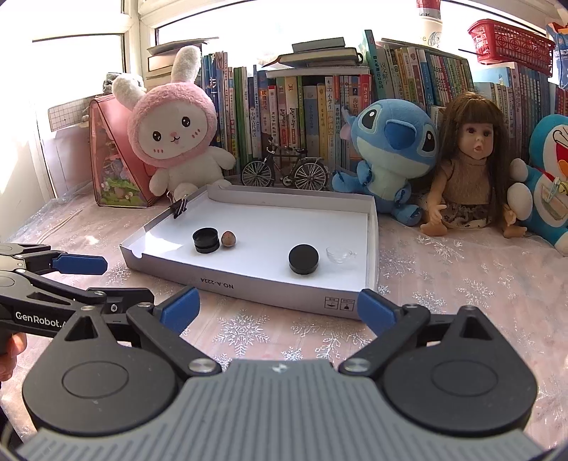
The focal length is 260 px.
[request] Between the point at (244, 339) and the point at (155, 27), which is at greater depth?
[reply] the point at (155, 27)
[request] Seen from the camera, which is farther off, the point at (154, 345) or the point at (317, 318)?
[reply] the point at (317, 318)
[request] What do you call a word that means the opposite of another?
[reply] An antonym
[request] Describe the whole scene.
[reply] A table with a snowflake-patterned cloth stands by a bright window, with a shallow white box lid holding a few small items in the middle. Behind it are rows of books, plush toys, a doll and a small model bicycle. Black gripper parts with blue pads reach in from the bottom and left.
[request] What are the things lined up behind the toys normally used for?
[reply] Books are normally used for reading.
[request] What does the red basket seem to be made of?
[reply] Plastic
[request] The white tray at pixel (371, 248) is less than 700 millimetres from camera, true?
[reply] yes
